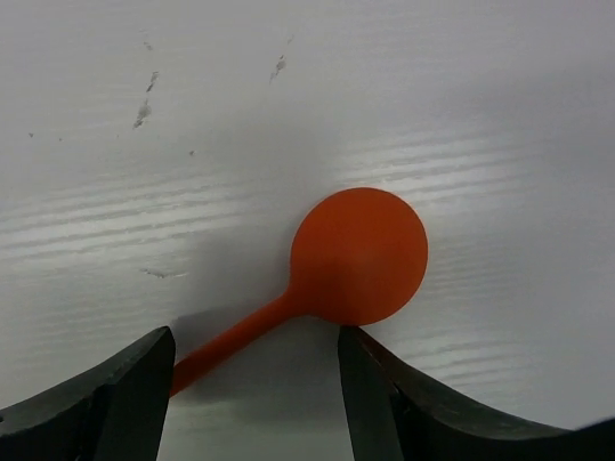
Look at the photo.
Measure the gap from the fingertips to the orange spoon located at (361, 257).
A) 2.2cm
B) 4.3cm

B

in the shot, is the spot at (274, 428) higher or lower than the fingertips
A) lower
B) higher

A

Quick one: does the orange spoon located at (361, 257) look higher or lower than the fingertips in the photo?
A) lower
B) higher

B

